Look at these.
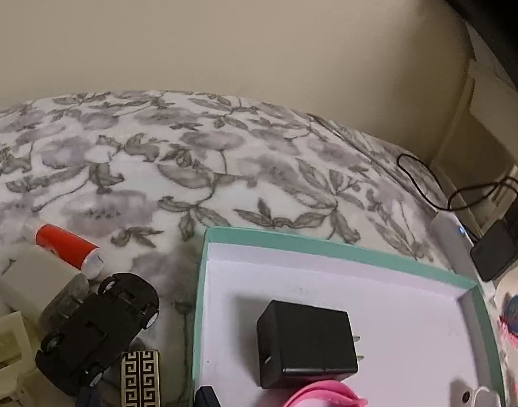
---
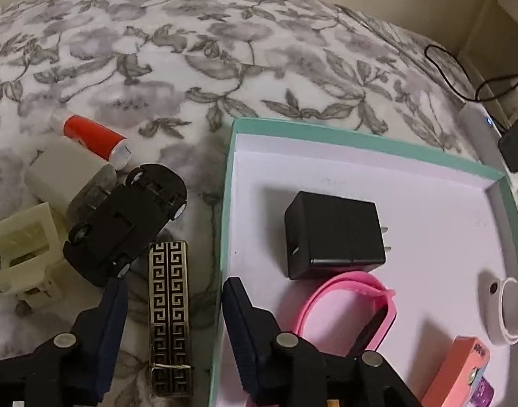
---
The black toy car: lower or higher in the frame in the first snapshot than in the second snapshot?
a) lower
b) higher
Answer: a
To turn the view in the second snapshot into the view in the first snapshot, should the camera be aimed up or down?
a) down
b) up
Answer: b
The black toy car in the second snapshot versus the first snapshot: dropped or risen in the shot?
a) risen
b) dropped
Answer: a
